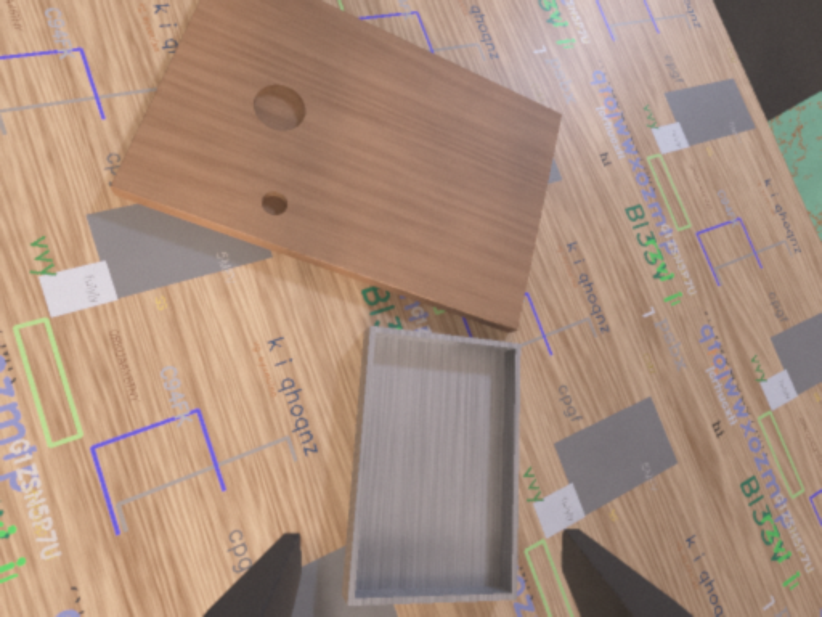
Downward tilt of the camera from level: 69 degrees
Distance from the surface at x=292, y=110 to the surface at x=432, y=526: 21.1 cm
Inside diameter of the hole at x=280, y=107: 2.5 cm
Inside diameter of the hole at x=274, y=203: 1.2 cm
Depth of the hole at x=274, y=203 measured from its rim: 0.5 cm
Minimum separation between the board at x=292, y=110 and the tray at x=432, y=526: 0.8 cm
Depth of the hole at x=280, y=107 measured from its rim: 0.4 cm
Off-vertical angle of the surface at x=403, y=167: 90 degrees
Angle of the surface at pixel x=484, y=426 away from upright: 90 degrees
